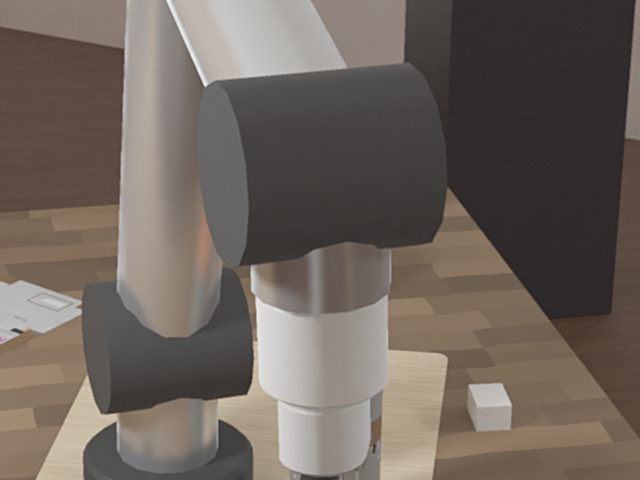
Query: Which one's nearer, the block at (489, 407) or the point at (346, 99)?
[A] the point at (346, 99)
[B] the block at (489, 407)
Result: A
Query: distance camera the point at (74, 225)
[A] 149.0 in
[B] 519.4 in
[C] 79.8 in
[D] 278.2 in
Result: C
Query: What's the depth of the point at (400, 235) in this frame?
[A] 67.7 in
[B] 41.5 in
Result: B
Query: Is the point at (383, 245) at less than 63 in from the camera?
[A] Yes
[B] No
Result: A
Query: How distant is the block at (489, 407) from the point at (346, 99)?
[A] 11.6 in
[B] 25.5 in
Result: B
